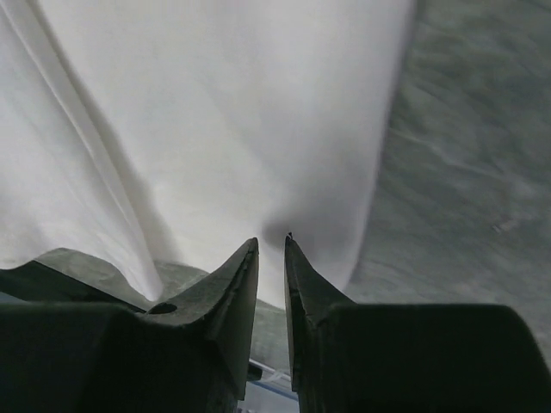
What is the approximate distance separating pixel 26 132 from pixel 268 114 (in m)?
0.110

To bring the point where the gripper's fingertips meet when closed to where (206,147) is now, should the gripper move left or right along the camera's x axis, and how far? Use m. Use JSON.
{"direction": "left", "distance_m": 0.024}

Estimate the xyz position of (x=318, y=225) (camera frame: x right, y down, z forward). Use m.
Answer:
(0.016, 0.010, 0.154)

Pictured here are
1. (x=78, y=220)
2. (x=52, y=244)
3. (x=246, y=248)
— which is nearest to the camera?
(x=246, y=248)

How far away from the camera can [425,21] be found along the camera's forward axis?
83 millimetres

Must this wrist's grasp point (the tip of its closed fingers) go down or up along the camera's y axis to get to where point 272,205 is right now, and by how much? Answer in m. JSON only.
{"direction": "up", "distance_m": 0.018}

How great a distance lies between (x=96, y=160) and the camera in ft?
0.484

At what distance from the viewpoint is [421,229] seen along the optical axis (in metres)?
0.143

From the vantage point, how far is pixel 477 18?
0.264 ft

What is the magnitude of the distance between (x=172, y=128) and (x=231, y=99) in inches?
1.16

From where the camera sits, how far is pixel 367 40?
9.0 centimetres

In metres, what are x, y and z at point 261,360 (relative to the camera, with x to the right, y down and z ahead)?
(-0.022, 0.162, 0.349)

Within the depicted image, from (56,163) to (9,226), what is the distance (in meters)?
0.084

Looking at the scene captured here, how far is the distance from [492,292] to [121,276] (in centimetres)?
24.0

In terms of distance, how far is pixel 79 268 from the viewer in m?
0.257

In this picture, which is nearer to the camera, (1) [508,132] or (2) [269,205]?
(1) [508,132]

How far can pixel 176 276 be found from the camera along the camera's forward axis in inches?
9.04

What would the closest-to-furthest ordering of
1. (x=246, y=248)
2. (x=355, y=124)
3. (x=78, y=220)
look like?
(x=355, y=124), (x=246, y=248), (x=78, y=220)

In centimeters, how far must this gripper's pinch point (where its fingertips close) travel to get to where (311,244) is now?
2.6

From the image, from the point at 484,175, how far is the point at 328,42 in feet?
0.230

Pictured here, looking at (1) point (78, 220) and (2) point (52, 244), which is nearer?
(1) point (78, 220)

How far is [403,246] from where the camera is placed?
154mm

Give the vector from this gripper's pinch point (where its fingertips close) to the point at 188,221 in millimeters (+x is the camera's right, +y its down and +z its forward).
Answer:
(-43, -10, 24)

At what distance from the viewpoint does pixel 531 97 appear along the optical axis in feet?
0.301

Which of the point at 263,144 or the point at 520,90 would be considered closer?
the point at 520,90

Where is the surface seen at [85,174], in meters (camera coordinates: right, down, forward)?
(-0.090, -0.014, 0.154)

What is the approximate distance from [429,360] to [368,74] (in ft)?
0.277
